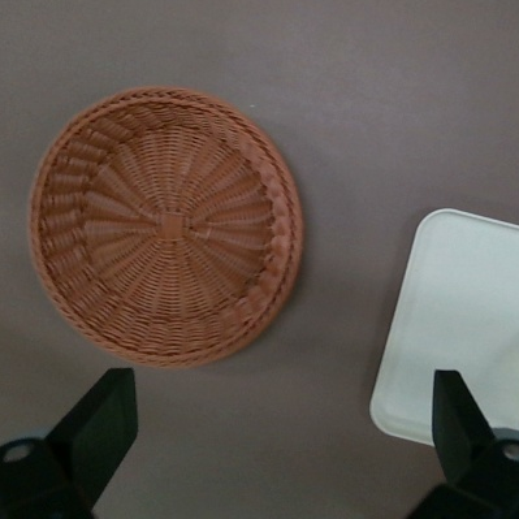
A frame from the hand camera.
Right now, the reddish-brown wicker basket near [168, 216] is 16.9 in from the gripper tips.
